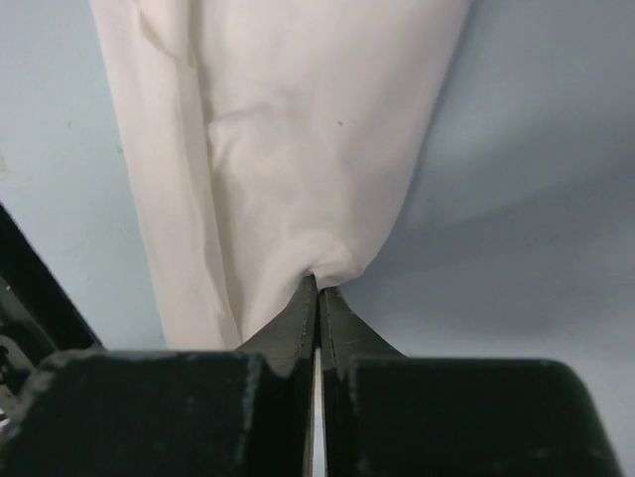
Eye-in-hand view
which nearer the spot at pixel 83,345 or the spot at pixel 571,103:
the spot at pixel 571,103
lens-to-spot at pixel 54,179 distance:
17.3 centimeters
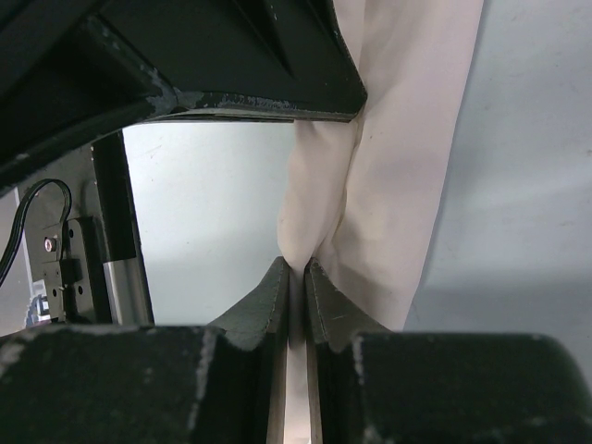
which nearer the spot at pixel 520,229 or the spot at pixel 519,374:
the spot at pixel 519,374
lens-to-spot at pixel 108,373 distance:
3.2 centimeters
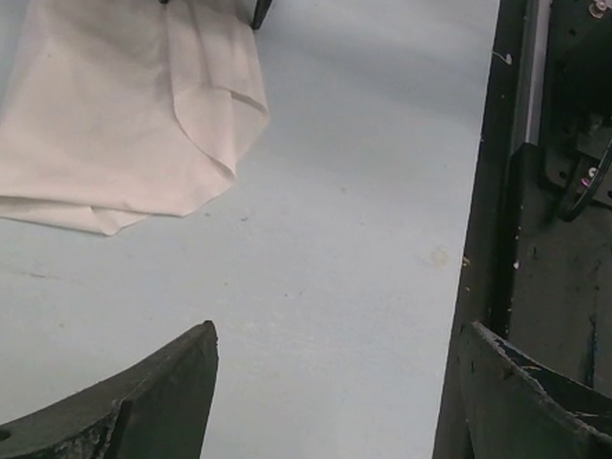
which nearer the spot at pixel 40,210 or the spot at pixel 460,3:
the spot at pixel 40,210
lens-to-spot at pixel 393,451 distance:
27.8 centimeters
